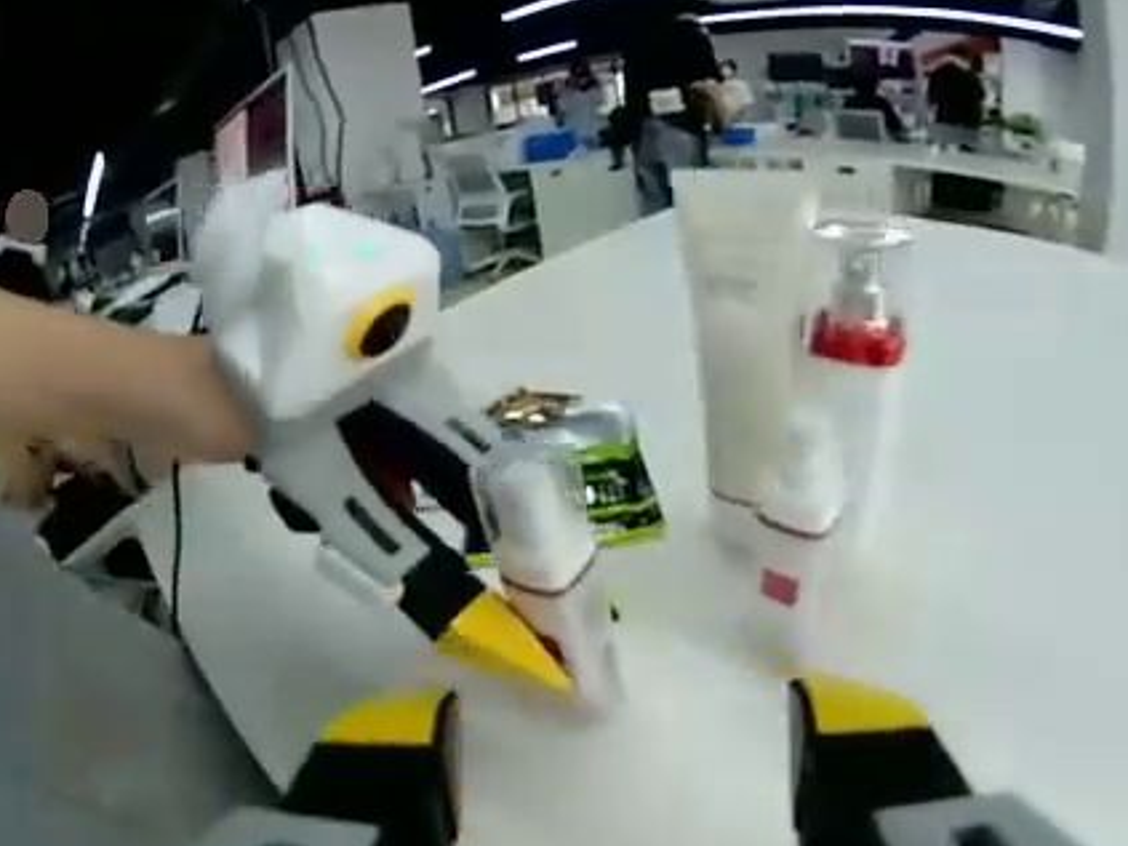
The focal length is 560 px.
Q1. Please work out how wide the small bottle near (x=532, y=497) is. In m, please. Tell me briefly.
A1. Something like 0.029 m.

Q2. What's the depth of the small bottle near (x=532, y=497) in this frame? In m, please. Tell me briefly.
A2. About 0.157 m from the camera.

